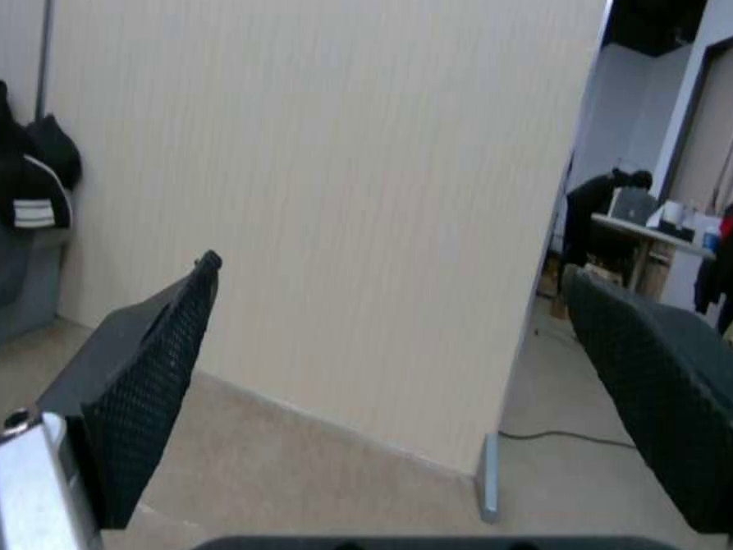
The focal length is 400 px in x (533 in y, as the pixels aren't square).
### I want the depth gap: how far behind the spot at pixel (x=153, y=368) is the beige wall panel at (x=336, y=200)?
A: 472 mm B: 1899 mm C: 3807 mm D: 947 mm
D: 947 mm

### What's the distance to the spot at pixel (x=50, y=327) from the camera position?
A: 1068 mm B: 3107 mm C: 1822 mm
A: 1068 mm

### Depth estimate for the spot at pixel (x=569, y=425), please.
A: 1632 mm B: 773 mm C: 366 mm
A: 1632 mm

